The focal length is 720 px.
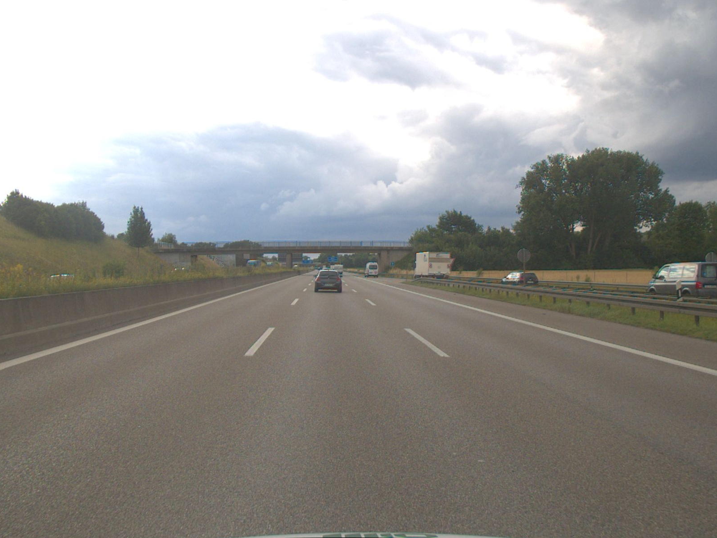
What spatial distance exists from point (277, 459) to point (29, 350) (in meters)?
9.29

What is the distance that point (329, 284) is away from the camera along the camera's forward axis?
44.8 metres

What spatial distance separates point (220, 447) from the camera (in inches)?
246

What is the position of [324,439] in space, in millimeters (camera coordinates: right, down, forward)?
(-310, 1476, 6588)

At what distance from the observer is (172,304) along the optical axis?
2632cm

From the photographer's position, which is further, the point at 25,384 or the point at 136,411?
the point at 25,384

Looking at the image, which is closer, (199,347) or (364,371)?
(364,371)

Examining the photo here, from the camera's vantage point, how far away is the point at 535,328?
64.3ft

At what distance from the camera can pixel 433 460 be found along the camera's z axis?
5918 millimetres

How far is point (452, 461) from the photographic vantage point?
19.4 feet

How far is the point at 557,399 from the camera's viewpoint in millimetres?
8878

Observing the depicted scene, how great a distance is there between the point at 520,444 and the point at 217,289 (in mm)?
32956

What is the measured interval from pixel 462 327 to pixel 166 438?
13971 millimetres

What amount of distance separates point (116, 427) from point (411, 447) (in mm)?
2913

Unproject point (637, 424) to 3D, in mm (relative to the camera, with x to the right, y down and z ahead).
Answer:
(2824, 1498, 7388)

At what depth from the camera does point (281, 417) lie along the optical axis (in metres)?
7.49

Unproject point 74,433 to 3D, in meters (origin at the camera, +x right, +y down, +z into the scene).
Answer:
(-2.67, 1.47, 6.74)

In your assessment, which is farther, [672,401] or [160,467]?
[672,401]

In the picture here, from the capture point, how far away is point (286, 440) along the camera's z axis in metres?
6.49

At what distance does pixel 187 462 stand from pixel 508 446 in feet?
9.08

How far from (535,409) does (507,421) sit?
89 centimetres

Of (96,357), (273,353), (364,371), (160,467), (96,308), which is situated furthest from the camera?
(96,308)

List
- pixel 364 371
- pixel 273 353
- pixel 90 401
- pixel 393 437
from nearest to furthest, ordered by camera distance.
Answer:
pixel 393 437, pixel 90 401, pixel 364 371, pixel 273 353
